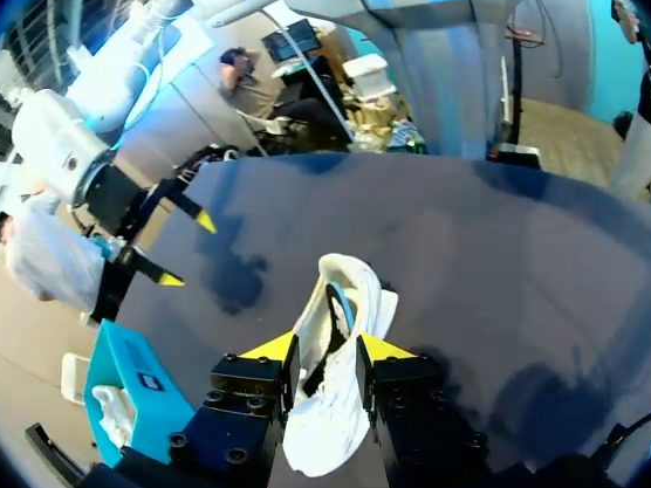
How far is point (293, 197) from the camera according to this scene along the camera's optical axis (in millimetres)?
540

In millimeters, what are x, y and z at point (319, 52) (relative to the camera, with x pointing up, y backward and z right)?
(1945, -1962, -72)

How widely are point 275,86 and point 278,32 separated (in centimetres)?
68.6

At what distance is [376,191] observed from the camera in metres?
0.447

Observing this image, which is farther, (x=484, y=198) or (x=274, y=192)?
(x=274, y=192)

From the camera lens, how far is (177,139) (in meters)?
1.688

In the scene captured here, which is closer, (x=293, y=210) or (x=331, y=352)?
(x=331, y=352)

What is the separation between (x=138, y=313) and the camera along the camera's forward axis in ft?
2.011

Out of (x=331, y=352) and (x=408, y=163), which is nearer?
(x=331, y=352)

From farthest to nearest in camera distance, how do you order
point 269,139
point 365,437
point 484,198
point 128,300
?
point 269,139
point 128,300
point 484,198
point 365,437

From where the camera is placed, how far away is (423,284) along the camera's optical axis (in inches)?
12.77

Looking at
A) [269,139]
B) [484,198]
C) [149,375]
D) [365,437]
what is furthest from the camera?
[269,139]

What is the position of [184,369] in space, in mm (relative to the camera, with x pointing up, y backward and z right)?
(-272, -423, -305)

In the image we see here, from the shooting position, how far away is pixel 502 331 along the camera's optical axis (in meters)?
0.241

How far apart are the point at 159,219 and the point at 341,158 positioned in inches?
81.81

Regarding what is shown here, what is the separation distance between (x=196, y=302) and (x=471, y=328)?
1.782ft

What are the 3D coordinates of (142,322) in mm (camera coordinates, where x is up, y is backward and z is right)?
(-243, -579, -561)

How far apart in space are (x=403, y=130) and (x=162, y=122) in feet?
5.962

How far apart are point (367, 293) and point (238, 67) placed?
1959 mm

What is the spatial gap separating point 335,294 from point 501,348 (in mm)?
227

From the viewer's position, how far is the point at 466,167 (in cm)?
38.6

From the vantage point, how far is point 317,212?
0.484m

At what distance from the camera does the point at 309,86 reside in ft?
5.743
